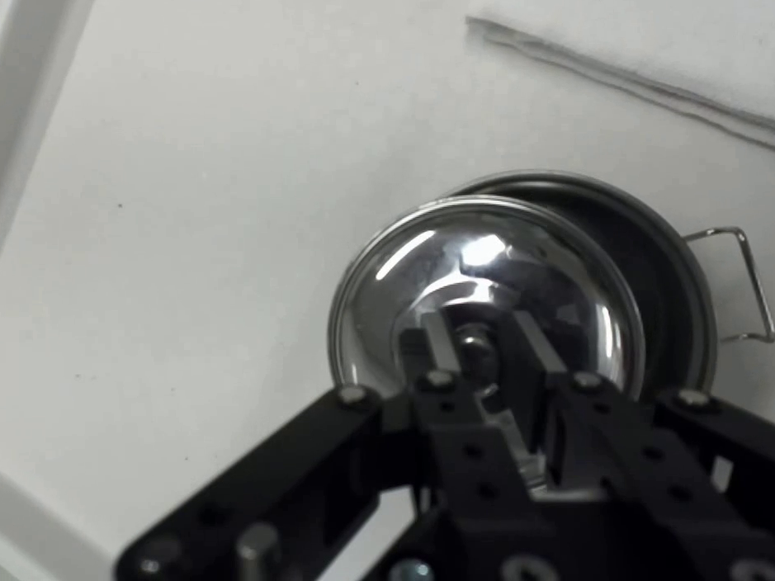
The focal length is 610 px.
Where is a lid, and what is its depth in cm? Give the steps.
Pixel: (481, 256)
Opposite edges: (335, 297), (631, 293)
Size in pixels = √((631 − 335)² + (297 − 293)²) = 296 px
Actual size ≈ 8.7 cm
Distance from the camera = focal length × actual size ÷ size in pixels = 610 × 8.7 ÷ 296 = 17.9 cm
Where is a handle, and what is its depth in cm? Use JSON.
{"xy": [734, 231], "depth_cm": 19.7}
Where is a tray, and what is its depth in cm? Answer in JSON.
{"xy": [250, 117], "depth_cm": 25.2}
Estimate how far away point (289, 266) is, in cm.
24.9
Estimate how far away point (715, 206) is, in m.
0.199
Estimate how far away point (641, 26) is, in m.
0.190
